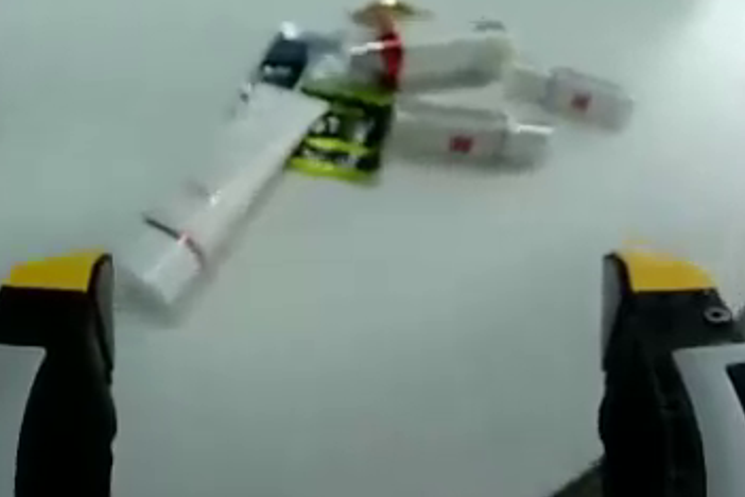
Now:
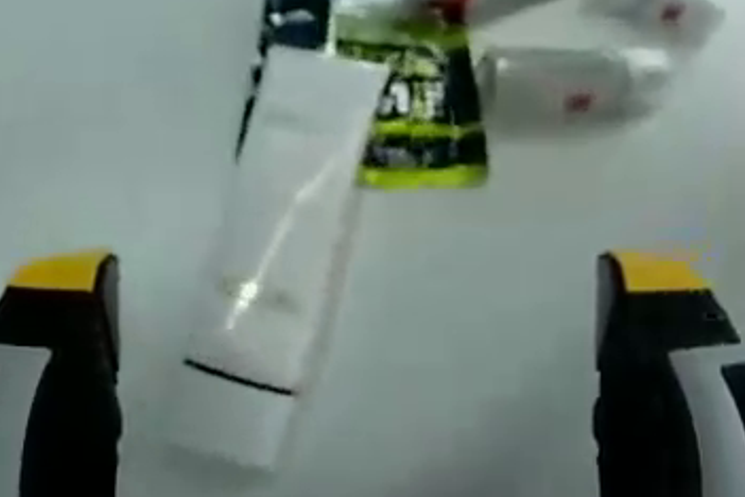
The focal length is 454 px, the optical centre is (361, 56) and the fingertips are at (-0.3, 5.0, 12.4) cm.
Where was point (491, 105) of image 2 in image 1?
[390, 137]
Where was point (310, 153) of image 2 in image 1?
[256, 141]
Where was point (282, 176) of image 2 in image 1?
[234, 150]
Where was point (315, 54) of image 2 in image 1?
[284, 90]
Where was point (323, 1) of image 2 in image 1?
[301, 64]
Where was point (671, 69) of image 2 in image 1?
[552, 133]
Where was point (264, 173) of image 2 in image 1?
[224, 147]
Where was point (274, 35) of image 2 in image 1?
[263, 77]
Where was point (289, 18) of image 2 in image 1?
[277, 70]
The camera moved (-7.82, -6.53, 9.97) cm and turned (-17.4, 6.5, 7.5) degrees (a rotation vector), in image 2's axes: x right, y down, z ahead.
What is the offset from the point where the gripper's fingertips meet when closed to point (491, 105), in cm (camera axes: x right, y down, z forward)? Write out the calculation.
In image 1: (390, 137)
Lens distortion: small
With the camera's turn undone = (390, 137) rotated by (17.4, -6.5, -7.5) degrees = (339, -3)
Shift in x = 339 − 491 = -152 px
Pixels from centre = 339 − 361 = -22 px
Depth = (focal length × move right − pixels from centre × move ahead) / shift = (454 × (-7.82) − (-22) × 9.97) / (-152) = (-3550.28 − (-219.34)) / (-152) = -3330.94 / (-152) = 21.9 cm
Right of the camera ≈ 6.5 cm
Down from the camera ≈ 2.4 cm
Offset = (right, down, depth) − fingertips = (6.5, 2.4, 21.9) − (-0.3, 5.0, 12.4) = (6.8, -2.6, 9.5) cm
Would closing now pinch that exact spot? no
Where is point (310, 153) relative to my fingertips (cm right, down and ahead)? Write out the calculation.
In image 1: (256, 141)
Lens distortion: small
With the camera's turn undone = (256, 141) rotated by (17.4, -6.5, -7.5) degrees = (205, 19)
Shift in y = 19 − 153 = -134 px
Pixels from centre = 19 − 56 = -37 px
Depth = (focal length × move down − pixels from centre × move ahead) / shift = (454 × (-6.53) − (-37) × 9.97) / (-134) = (-2964.62 − (-368.89)) / (-134) = -2595.73 / (-134) = 19.4 cm
Right of the camera = (x − centre x) × depth / focal length = (310 − 361) × 19.4 / 454 = -2.2 cm
Down from the camera = (y − centre y) × depth / focal length = (153 − 56) × 19.4 / 454 = 4.1 cm
Offset = (right, down, depth) − fingertips = (-2.2, 4.1, 19.4) − (-0.3, 5.0, 12.4) = (-1.9, -0.9, 7.0) cm
Would closing now pinch that exact spot? no
